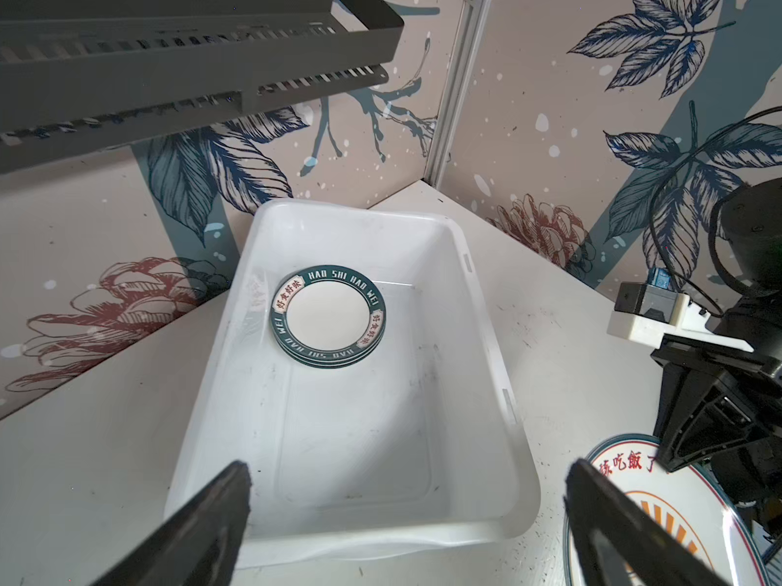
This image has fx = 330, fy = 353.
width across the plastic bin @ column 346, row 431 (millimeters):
317
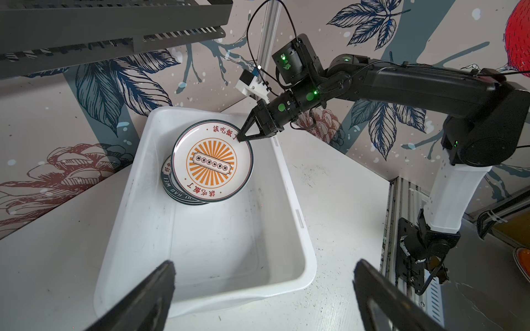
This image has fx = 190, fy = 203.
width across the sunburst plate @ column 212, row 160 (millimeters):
162
